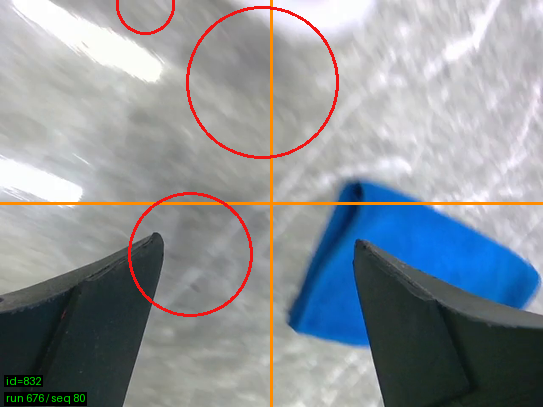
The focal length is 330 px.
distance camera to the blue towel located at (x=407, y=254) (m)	0.322
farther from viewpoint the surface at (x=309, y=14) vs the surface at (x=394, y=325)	surface at (x=309, y=14)
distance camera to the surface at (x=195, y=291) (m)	0.255
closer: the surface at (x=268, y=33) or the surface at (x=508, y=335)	surface at (x=508, y=335)
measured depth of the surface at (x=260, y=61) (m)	0.228
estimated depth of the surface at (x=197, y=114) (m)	0.222
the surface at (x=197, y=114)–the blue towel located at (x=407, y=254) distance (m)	0.235
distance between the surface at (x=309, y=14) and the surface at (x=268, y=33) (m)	0.035
